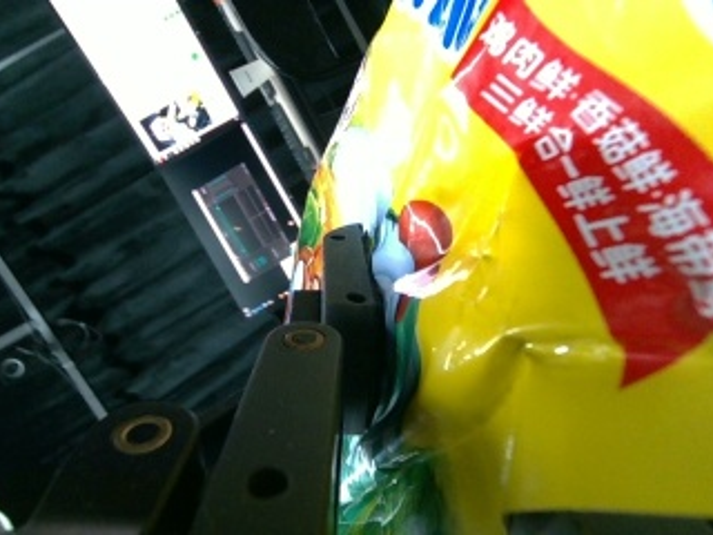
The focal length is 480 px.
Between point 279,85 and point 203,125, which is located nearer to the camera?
point 279,85

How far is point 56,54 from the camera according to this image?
1.92 meters

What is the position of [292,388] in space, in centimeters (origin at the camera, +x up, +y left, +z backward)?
(-1.7, 0.9, -6.7)

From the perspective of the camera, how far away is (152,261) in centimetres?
201.5

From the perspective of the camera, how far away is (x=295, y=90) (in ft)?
4.02

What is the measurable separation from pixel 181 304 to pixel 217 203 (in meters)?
0.56

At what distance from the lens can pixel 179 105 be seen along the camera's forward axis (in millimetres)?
1674

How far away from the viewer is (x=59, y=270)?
1.97m

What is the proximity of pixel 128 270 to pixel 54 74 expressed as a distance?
33.71 inches

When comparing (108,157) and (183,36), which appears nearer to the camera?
(183,36)

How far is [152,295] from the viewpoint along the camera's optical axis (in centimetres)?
202.1

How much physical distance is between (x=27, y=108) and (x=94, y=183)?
0.41 meters

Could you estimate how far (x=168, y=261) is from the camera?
6.641 ft

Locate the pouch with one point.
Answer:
[584, 277]

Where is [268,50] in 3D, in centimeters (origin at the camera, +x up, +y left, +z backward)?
(54.6, 22.2, -120.2)

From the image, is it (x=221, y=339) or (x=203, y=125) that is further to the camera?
(x=221, y=339)

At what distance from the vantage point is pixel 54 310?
1.95 meters

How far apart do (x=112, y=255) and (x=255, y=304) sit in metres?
0.71
